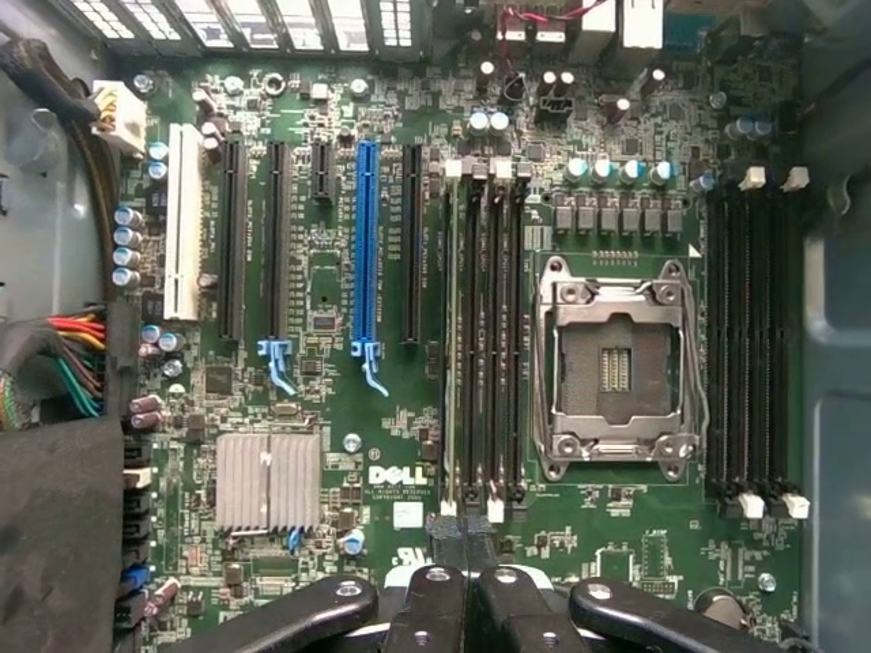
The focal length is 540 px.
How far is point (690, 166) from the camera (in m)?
0.255
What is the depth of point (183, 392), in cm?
24.7
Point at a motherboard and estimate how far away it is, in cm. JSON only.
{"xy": [479, 291], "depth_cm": 25.0}
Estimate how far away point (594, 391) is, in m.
0.249
